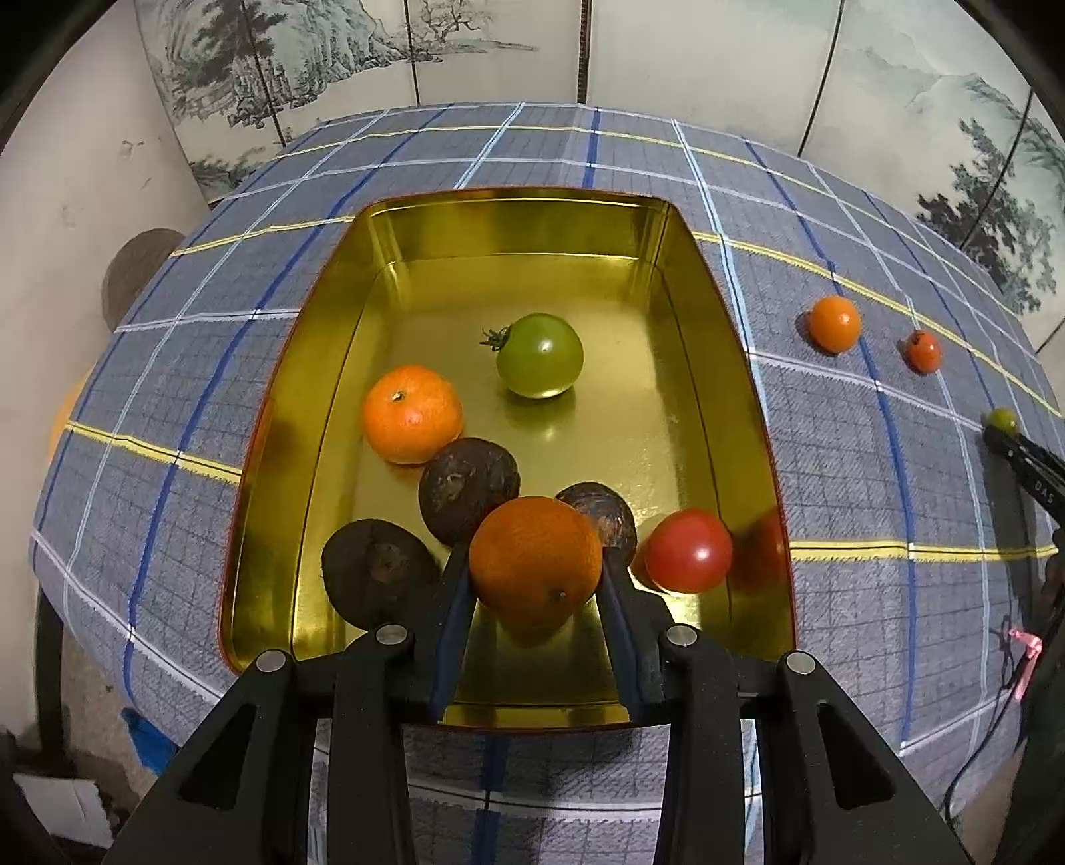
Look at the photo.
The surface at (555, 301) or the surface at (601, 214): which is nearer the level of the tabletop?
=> The one that's lower is the surface at (555, 301).
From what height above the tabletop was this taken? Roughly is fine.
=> The lens's height over the tabletop is 154 mm.
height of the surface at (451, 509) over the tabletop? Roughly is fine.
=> The surface at (451, 509) is 23 mm above the tabletop.
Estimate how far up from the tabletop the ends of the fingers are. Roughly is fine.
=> The fingertips are 22 mm off the tabletop.
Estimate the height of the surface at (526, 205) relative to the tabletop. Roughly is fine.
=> Relative to the tabletop, the height of the surface at (526, 205) is 39 mm.
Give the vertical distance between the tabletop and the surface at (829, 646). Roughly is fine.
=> Relative to the tabletop, the height of the surface at (829, 646) is 0 mm.
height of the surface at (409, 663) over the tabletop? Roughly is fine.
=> Relative to the tabletop, the height of the surface at (409, 663) is 73 mm.
